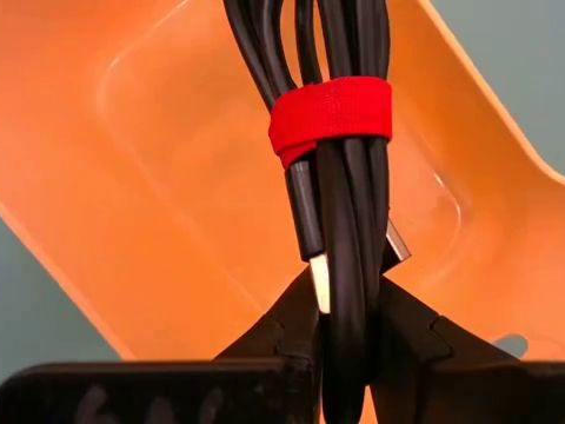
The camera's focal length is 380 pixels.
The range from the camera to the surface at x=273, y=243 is 18.3 cm.
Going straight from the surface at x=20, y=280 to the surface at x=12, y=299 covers 1.0 cm.
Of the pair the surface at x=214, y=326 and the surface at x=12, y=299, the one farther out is the surface at x=12, y=299.
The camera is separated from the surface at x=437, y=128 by 17.0 cm.
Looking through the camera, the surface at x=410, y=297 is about 8.2 cm away.
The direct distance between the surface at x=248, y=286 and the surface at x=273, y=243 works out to 2.4 cm.
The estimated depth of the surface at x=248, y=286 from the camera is 18.2 cm.
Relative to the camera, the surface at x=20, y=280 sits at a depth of 18.6 cm.
